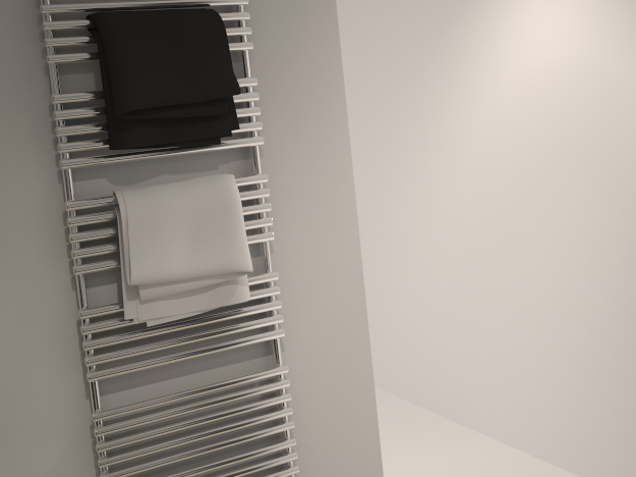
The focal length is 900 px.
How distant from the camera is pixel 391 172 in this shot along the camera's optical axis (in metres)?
4.56

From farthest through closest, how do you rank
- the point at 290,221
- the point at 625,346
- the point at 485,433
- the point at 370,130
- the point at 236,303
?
1. the point at 370,130
2. the point at 485,433
3. the point at 625,346
4. the point at 290,221
5. the point at 236,303

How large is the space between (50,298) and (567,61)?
2198mm

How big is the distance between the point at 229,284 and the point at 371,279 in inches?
114

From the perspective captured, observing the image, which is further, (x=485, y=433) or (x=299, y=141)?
(x=485, y=433)

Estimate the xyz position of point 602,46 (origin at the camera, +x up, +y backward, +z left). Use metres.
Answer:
(0.68, -3.18, -1.02)

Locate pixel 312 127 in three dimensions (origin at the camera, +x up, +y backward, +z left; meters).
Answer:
(0.27, -2.22, 0.01)

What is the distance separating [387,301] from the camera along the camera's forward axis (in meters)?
4.80

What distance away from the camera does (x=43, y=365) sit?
1963 millimetres

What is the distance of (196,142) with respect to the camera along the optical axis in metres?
2.00

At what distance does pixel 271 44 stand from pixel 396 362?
2.95 meters

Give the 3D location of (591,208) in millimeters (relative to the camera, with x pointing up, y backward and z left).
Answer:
(113, -3367, -1022)

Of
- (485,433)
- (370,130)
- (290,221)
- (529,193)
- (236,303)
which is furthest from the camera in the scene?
(370,130)

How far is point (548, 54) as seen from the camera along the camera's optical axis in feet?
11.2

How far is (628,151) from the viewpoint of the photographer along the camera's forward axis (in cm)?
316

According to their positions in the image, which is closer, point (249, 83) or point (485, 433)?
point (249, 83)

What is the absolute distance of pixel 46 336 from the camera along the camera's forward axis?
1961 mm

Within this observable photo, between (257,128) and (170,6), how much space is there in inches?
13.5

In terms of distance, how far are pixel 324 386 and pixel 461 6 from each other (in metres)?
2.15

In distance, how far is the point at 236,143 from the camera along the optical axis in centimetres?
208

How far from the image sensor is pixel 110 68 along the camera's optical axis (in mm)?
1851

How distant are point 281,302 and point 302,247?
144 mm
